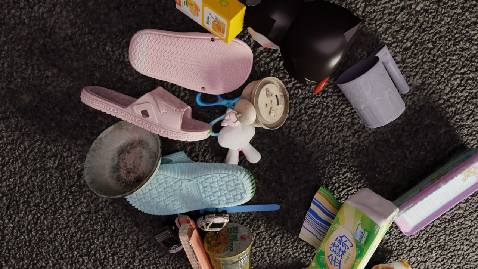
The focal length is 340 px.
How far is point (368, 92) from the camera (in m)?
0.589
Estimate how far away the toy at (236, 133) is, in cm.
65.8
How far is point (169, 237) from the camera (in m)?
0.678
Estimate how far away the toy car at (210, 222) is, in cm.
67.1
